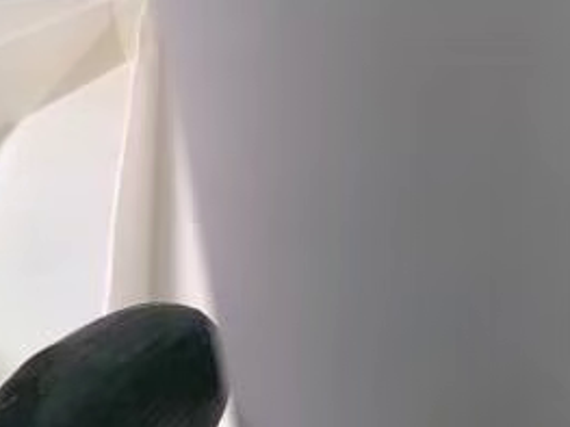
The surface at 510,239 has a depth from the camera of 6 cm.
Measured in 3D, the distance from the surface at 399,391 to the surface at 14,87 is 32 cm.
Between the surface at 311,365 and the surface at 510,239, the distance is 2 cm.
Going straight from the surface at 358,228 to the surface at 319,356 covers 1 cm.
